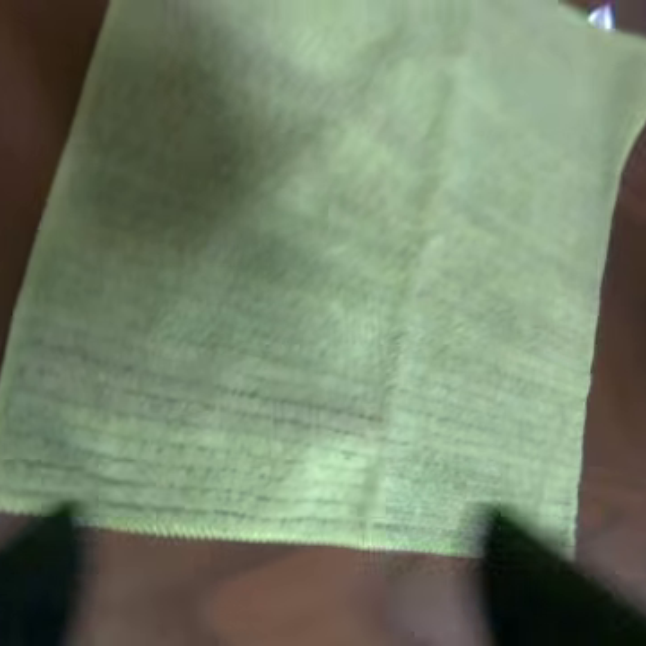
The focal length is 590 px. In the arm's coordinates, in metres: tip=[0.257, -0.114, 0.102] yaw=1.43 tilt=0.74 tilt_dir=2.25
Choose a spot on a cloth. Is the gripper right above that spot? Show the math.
Cloth: pixel (296, 370)
Spot straight below the gripper: (89, 441)
Error right in the picture: about 0.080 m
Error up in the picture: about 0.024 m
Picture right, in the arm's axes = (cos(yaw), sin(yaw)) = (cos(1.43), sin(1.43)) = (0.140, 0.990)
Picture up, in the arm's axes = (-sin(yaw), cos(yaw)) = (-0.990, 0.140)
Move = error right * picture right + error up * picture up = 0.080 * (0.140, 0.990) + 0.024 * (-0.990, 0.140) = (-0.013, 0.083) m
Target = tip + move = (0.257, -0.114) + (-0.013, 0.083) = (0.244, -0.031) m
Length of the move = sqrt((-0.013)^2 + 0.083^2) = 0.084 m
Lined up (within 0.02 m)? 0.084 >= 0.02, so no
